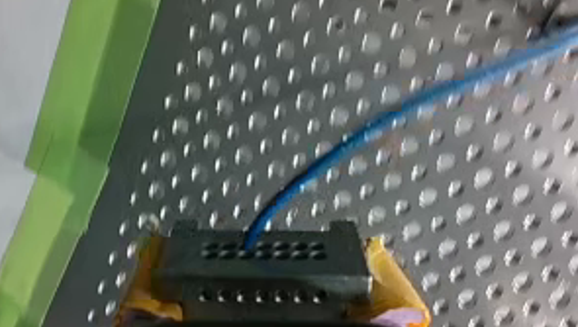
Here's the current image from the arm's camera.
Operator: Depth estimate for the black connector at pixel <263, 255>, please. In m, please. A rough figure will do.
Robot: I'd estimate 0.12 m.
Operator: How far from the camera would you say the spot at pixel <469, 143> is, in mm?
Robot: About 307 mm from the camera.
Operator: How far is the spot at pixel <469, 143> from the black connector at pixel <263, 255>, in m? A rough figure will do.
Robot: They're about 0.21 m apart.
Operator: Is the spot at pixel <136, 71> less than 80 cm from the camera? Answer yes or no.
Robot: yes
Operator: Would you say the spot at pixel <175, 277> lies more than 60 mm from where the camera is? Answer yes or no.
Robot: yes
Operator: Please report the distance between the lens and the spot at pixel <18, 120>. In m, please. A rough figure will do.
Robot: The spot at pixel <18, 120> sits about 0.35 m away.
